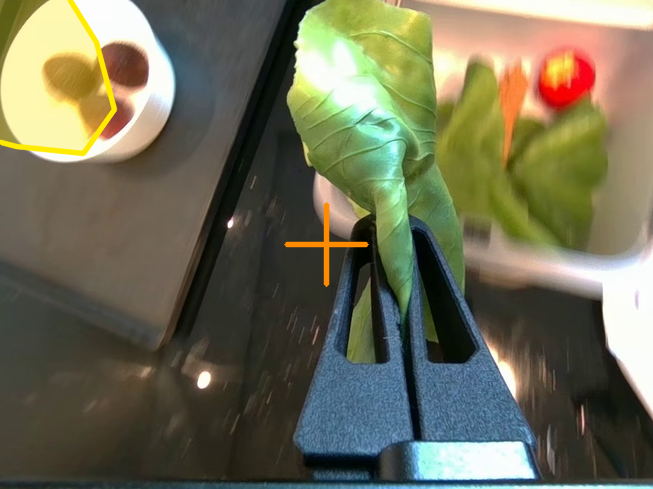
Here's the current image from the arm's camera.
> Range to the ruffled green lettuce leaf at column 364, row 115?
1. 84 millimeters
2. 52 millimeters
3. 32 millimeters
1
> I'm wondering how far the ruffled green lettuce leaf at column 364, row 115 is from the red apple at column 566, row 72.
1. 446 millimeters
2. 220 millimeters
2
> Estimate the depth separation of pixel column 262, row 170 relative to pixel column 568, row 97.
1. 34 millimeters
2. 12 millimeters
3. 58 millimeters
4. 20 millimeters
3
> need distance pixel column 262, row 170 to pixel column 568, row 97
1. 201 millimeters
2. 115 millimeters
1
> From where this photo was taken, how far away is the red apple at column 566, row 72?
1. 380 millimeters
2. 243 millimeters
2
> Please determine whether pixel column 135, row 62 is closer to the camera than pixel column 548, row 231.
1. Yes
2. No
2
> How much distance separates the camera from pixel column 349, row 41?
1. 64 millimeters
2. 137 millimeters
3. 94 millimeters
3
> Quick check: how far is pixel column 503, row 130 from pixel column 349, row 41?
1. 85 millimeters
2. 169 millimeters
2
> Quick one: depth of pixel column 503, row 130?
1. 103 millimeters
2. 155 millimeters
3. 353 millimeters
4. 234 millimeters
4
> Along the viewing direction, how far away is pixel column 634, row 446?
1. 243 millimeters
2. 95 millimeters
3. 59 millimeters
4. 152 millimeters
1
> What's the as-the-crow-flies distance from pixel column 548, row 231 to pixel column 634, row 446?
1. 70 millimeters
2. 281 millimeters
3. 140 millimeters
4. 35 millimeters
3
